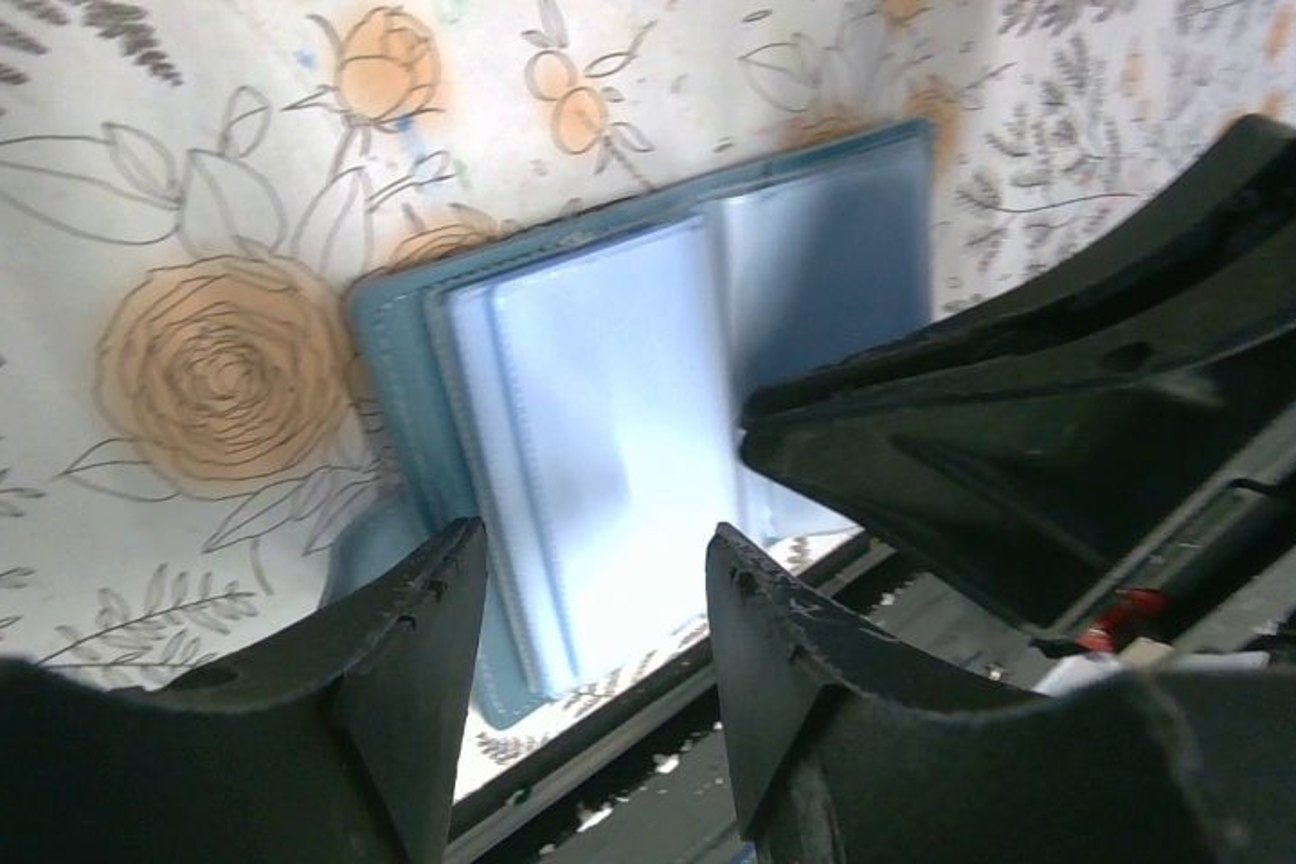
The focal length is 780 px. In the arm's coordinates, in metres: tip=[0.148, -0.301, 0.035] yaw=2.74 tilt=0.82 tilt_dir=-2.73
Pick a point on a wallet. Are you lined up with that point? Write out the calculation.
Wallet: at (569, 351)
Spot straight below the gripper: (551, 513)
Gap right in the image ≈ 0.004 m
Gap up in the image ≈ 0.033 m
Image right, in the arm's axes = (cos(yaw), sin(yaw)) = (cos(2.74), sin(2.74)) = (-0.920, 0.391)
Image up, in the arm's axes = (-sin(yaw), cos(yaw)) = (-0.391, -0.920)
Move = gap right * image right + gap up * image up = 0.004 * (-0.920, 0.391) + 0.033 * (-0.391, -0.920) = (-0.017, -0.029) m
Goal = tip + move = (0.148, -0.301) + (-0.017, -0.029) = (0.131, -0.330) m
Distance to move = sqrt((-0.017)^2 + (-0.029)^2) = 0.034 m
Lined up (within 0.02 m)? 0.034 >= 0.02, so no
